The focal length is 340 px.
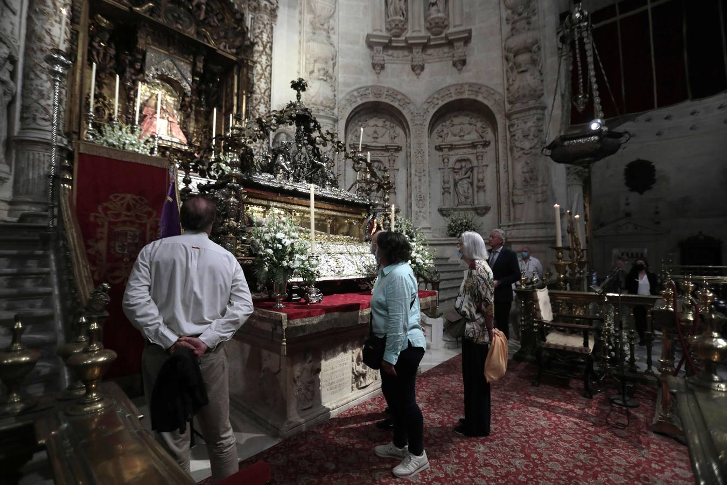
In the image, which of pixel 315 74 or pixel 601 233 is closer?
pixel 315 74

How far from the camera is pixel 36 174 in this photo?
5.05 metres

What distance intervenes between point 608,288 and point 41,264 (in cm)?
669

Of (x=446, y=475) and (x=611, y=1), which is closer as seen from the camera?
(x=446, y=475)

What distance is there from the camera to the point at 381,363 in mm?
2410

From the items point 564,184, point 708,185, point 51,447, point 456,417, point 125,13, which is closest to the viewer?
point 51,447

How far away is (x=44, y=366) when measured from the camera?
2.87m

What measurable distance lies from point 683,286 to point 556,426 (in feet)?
5.98

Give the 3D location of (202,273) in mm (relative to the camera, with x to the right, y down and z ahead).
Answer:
(-894, 172, 1874)

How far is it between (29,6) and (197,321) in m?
6.79

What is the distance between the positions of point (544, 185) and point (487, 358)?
776 cm

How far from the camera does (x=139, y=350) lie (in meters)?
3.83

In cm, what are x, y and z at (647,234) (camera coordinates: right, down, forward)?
(1091, -32, 1297)

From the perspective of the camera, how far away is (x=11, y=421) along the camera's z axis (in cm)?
105

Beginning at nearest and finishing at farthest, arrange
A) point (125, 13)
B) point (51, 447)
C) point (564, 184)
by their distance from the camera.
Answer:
point (51, 447) < point (125, 13) < point (564, 184)

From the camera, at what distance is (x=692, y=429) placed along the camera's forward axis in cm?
104

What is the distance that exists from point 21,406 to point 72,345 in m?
0.23

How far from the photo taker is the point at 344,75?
1050 cm

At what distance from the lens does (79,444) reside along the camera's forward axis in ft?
2.89

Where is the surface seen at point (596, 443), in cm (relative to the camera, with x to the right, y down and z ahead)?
(200, 172, 289)

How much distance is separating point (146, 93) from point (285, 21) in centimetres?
448

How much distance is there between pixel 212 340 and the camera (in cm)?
180

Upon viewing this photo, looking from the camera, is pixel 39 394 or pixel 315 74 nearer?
pixel 39 394
